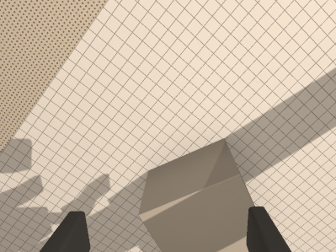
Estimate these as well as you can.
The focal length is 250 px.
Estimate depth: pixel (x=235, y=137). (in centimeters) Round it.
Its depth is about 27 cm.
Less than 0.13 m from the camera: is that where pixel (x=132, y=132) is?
No.
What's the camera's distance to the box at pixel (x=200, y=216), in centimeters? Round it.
Around 21 cm.
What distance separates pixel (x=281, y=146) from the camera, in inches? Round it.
It's roughly 11 in from the lens.
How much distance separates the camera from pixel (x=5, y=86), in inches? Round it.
Depth: 42 in.
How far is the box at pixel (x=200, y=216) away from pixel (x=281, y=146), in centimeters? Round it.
They're about 12 cm apart.
